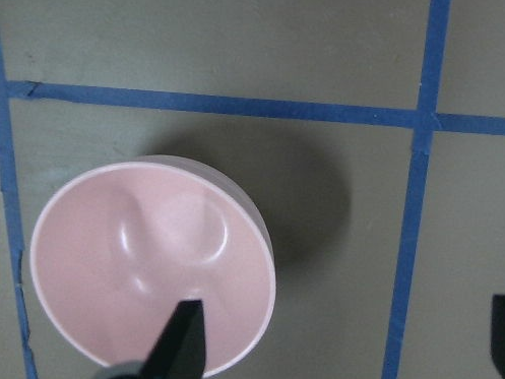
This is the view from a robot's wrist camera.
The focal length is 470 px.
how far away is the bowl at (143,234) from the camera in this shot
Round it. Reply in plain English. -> The range from the camera to the bowl is 27 centimeters.
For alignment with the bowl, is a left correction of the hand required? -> Yes
